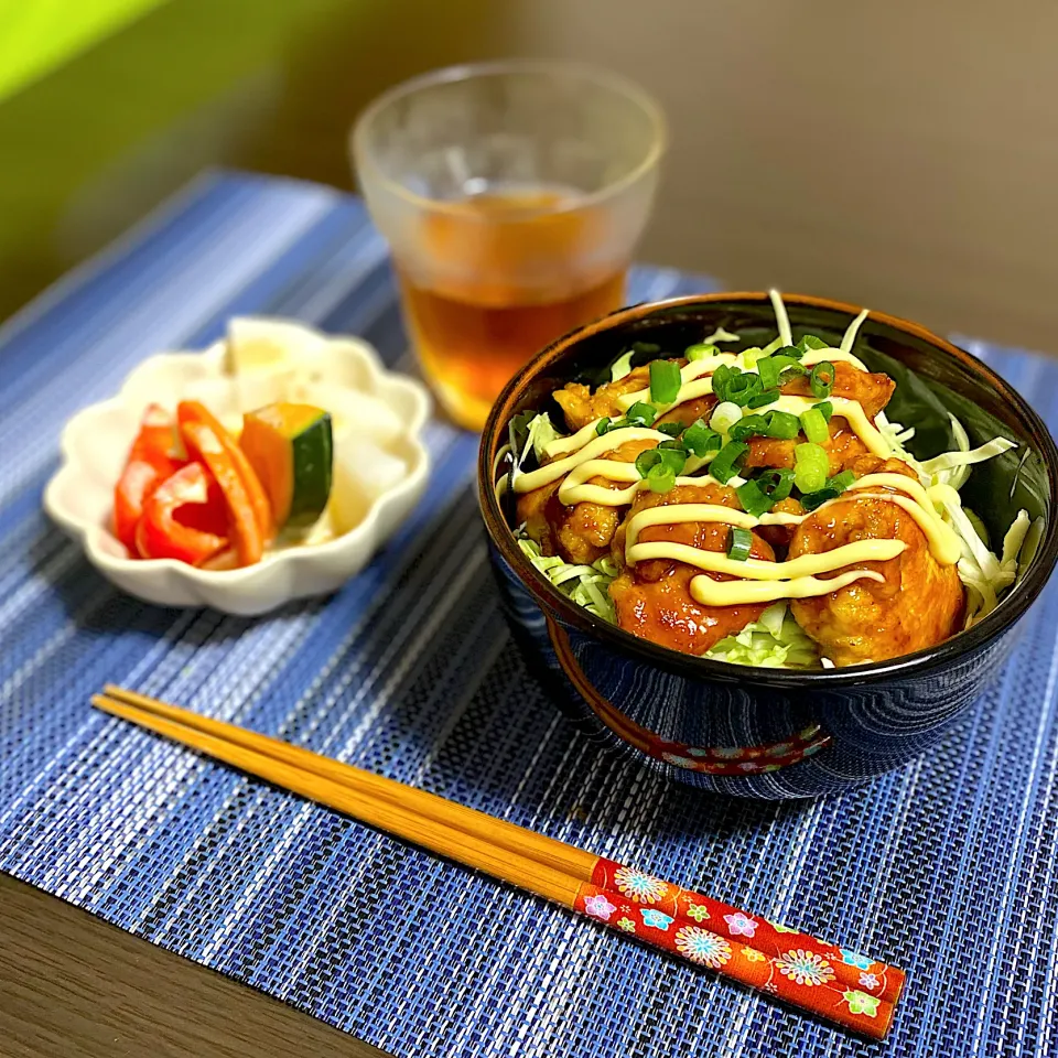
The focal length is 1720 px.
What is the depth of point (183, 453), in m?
0.482
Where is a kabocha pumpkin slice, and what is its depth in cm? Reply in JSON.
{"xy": [291, 460], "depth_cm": 47.1}
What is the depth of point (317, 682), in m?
0.461
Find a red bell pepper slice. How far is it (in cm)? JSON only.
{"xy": [229, 487], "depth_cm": 46.5}
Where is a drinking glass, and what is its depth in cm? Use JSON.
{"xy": [507, 211], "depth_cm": 49.5}
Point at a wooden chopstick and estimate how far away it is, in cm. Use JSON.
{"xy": [550, 872], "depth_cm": 40.8}
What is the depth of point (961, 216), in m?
0.662
